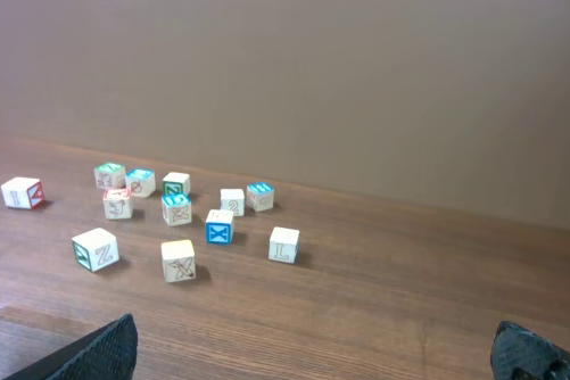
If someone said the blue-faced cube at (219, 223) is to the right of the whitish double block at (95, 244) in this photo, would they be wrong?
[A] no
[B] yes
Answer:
A
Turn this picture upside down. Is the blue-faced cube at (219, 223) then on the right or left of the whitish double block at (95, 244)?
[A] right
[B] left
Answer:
B
